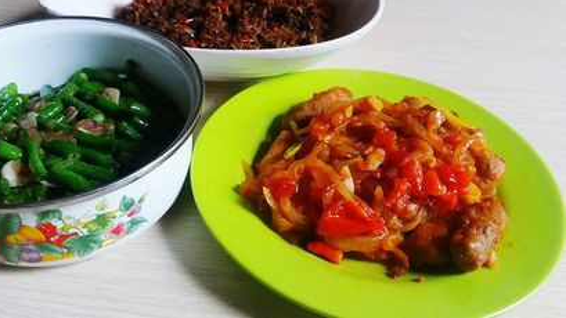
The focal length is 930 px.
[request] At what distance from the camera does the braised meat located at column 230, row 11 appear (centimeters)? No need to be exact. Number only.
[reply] 65
